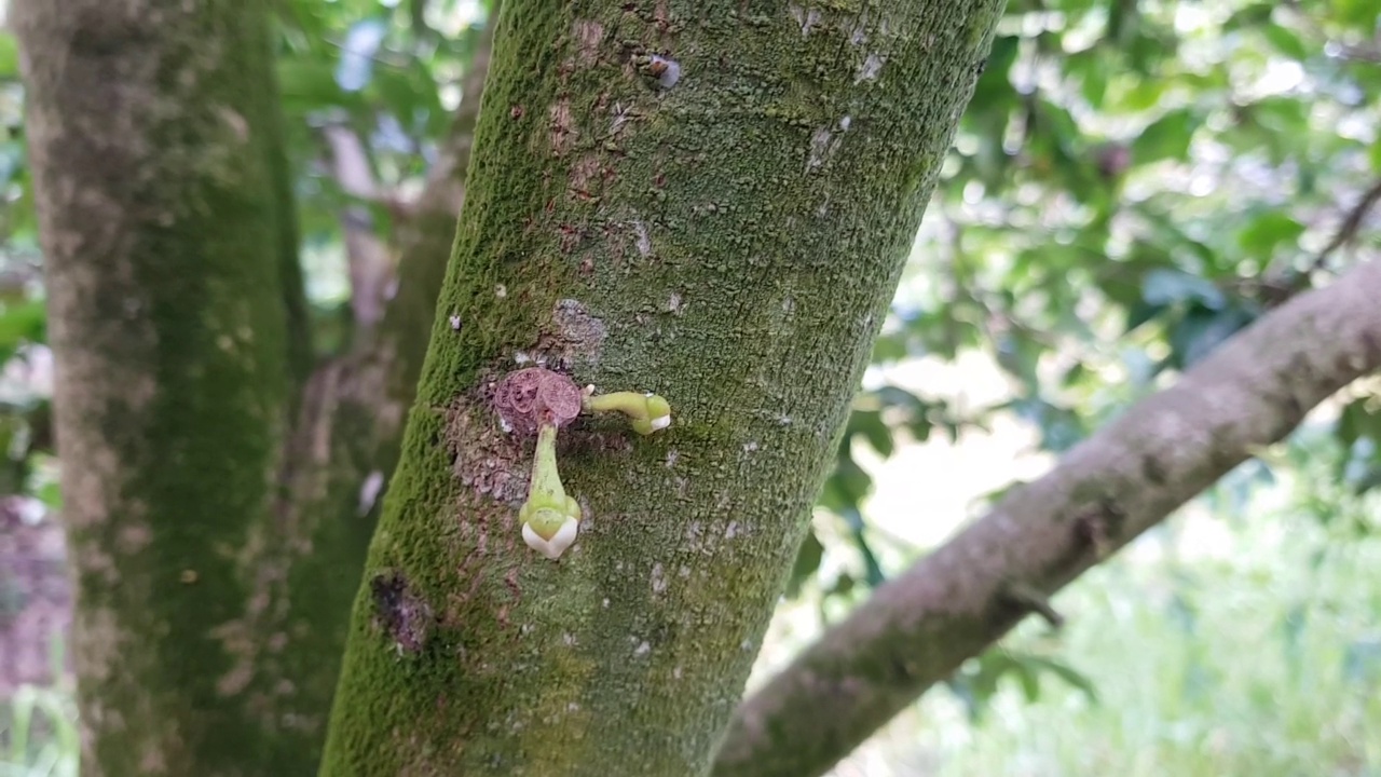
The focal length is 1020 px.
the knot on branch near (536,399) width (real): 2 centimetres.
